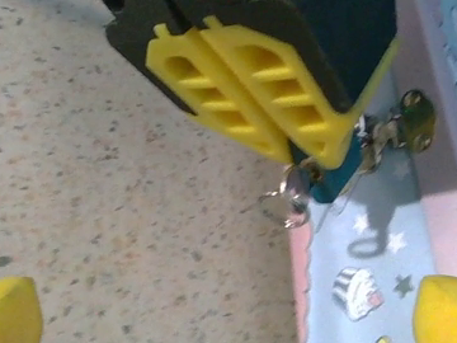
- lateral move to align with the tin @ (446, 214): 3 inches to the right
- left or right the padlock @ (338, 175): Right
- fingertips to the tin @ (446, 214) along approach axis: 2 inches
